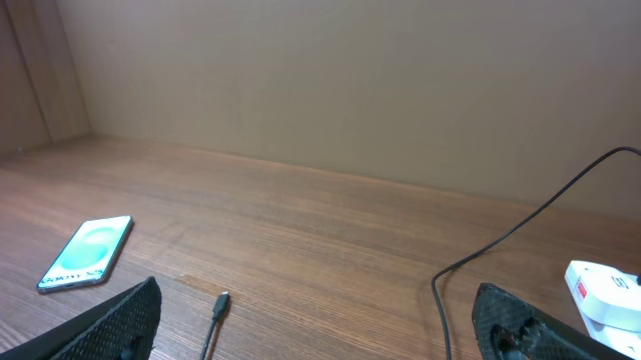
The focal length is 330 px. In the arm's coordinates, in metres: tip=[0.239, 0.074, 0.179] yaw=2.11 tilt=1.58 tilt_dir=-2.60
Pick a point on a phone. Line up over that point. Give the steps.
Phone: at (81, 268)
Spot straight below the gripper: below the picture
Gap right in the picture ≈ -0.279 m
Gap up in the picture ≈ 0.230 m
Picture right, in the arm's axes = (cos(yaw), sin(yaw)) = (cos(2.11), sin(2.11)) = (-0.513, 0.858)
Picture up, in the arm's axes = (-sin(yaw), cos(yaw)) = (-0.858, -0.513)
Move = gap right × picture right + gap up × picture up = -0.279 × (-0.513, 0.858) + 0.230 × (-0.858, -0.513) = (-0.054, -0.357) m
Goal = tip + move = (0.239, 0.074) + (-0.054, -0.357) = (0.185, -0.283) m
Length of the move = √((-0.054)² + (-0.357)²) = 0.361 m
Lined up to begin with (within 0.02 m)? 0.361 ≥ 0.02, so no
